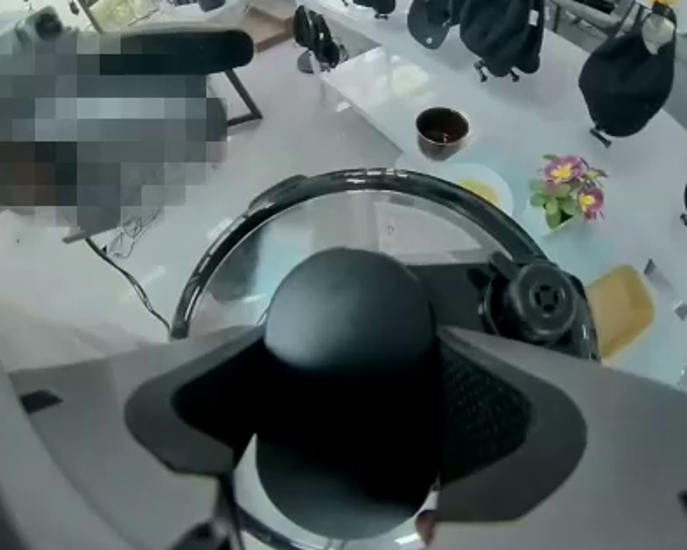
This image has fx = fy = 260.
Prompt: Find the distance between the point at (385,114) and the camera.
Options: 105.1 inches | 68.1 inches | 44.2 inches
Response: 44.2 inches

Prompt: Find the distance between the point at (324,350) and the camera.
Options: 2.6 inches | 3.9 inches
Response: 3.9 inches

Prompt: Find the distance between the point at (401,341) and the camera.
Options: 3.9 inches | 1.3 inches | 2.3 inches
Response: 3.9 inches

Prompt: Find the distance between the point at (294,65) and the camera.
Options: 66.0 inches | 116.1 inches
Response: 66.0 inches

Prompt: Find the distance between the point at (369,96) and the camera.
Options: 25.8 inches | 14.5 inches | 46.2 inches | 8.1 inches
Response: 46.2 inches

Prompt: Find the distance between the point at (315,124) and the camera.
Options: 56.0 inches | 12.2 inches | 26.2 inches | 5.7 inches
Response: 56.0 inches

